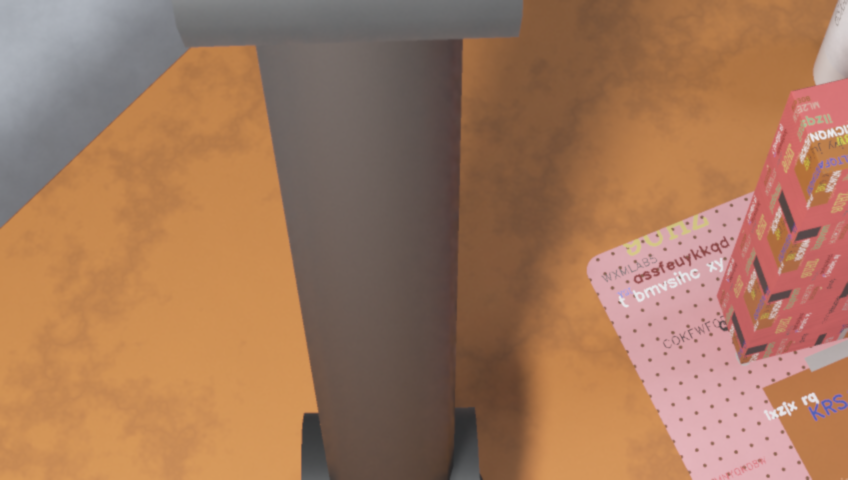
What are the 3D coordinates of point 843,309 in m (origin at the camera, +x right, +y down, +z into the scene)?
(0.272, 0.045, 1.176)

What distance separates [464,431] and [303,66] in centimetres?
50.4

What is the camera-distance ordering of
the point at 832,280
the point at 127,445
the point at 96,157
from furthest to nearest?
the point at 96,157, the point at 127,445, the point at 832,280

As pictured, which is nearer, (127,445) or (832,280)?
(832,280)

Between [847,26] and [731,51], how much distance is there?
0.117 m

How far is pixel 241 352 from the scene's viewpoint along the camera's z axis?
1.232 metres

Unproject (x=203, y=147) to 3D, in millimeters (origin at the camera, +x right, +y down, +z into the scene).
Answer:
(-158, -66, 1297)

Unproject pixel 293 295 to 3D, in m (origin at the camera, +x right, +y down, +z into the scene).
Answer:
(-0.090, 0.038, 1.249)

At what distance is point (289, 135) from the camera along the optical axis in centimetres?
64.6

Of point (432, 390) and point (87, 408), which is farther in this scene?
point (87, 408)

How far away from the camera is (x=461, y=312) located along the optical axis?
1.243 metres

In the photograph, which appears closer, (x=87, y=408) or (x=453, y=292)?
(x=453, y=292)

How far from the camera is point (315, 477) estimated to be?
3.436 feet

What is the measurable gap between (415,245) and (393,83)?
0.129 m

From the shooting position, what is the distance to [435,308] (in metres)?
0.790

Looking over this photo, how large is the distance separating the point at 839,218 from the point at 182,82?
1.689ft

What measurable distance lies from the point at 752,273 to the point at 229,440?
36.0cm

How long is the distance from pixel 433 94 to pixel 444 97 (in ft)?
0.037

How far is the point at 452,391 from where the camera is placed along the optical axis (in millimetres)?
927

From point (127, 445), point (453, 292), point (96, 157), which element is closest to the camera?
point (453, 292)

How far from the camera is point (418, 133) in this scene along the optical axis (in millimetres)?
637

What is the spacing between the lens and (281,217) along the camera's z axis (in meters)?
1.274

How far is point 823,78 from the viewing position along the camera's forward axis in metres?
1.298
